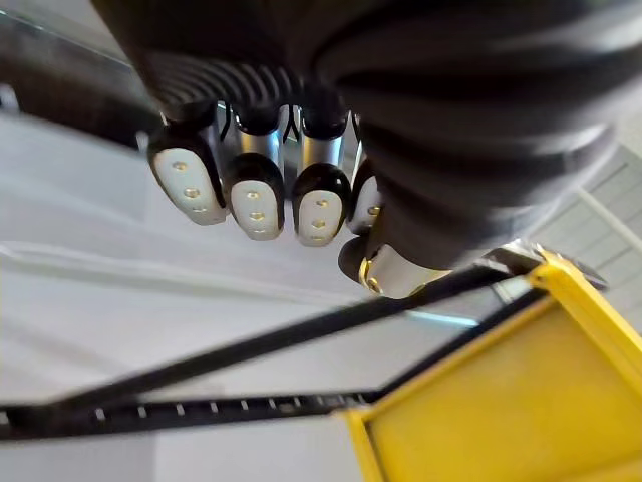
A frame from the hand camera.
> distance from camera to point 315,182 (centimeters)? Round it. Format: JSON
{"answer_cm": 11}
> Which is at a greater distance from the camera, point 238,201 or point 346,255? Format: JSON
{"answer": "point 346,255"}
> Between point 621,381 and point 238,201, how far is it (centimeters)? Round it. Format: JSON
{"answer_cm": 29}
